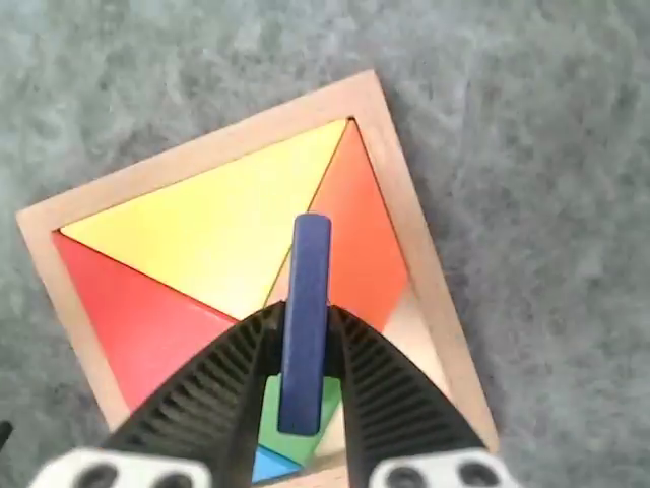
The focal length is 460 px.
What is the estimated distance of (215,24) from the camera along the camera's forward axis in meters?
0.143

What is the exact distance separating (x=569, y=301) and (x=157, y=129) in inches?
5.51

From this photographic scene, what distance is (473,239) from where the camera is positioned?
5.63 inches

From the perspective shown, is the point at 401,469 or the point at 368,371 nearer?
the point at 401,469

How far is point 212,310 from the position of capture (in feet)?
0.481

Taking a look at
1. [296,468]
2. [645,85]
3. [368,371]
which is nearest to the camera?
[368,371]

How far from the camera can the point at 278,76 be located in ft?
0.467

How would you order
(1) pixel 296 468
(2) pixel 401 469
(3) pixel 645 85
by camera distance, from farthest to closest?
1. (1) pixel 296 468
2. (3) pixel 645 85
3. (2) pixel 401 469

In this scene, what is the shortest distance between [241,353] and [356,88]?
0.078 metres

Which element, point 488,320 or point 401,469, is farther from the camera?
point 488,320

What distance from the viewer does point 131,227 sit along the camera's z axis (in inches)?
5.78

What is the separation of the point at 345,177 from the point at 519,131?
0.053 meters

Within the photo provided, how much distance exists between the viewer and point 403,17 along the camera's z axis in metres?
0.135

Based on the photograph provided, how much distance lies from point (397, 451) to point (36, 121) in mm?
153

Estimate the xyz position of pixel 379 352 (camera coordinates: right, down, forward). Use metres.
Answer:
(0.014, 0.026, 0.107)

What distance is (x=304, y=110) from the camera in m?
0.134

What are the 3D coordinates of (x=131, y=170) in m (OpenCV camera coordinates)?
(-0.059, -0.021, 0.144)

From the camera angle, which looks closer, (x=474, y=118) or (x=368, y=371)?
(x=368, y=371)

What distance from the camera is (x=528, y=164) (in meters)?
0.137

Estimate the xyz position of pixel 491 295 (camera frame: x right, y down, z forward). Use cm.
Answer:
(5.3, 1.8, 14.5)

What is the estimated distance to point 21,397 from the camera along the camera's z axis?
0.570ft

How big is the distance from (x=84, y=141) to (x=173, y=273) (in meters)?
0.054

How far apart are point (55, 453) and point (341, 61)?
17.6cm
